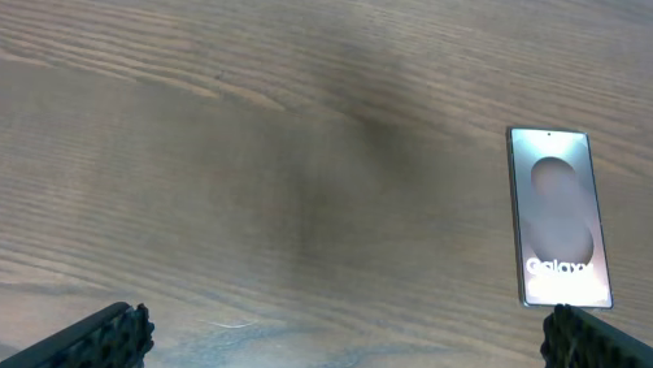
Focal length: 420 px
Can you tell how far point (312,303) is from the camera, in centimetres? Round it.
34 cm

distance point (358,100) and point (14,86)
Report lengths in centimetres. Round it.
32 cm

What's the camera depth reading for point (566,61), in centimetres? Round it.
43 cm

Camera-to-point (388,265) range, in centimetres? Round it.
35 cm

I'd like to know the distance between point (566,61) and point (388,265). Report lengths in centimetres. Round it.
29 cm

How far away does point (577,68) sit from the point where this was shot, in centimetres? Round it.
43 cm

What's the camera depth reading for point (14,86), in centimetres? Round it.
39 cm

Estimate the camera's range to point (358,100). Report lengths in centimetres. Round it.
40 cm

